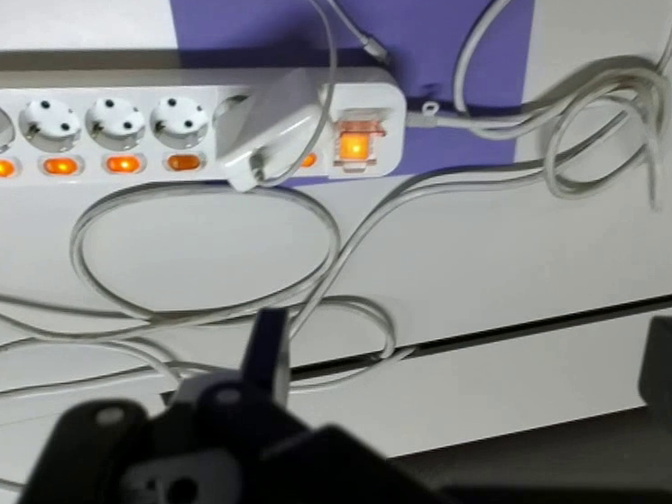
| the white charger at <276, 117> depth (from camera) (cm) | 39.2 |
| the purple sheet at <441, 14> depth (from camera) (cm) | 47.4 |
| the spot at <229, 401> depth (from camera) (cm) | 11.3 |
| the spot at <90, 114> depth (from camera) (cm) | 45.2 |
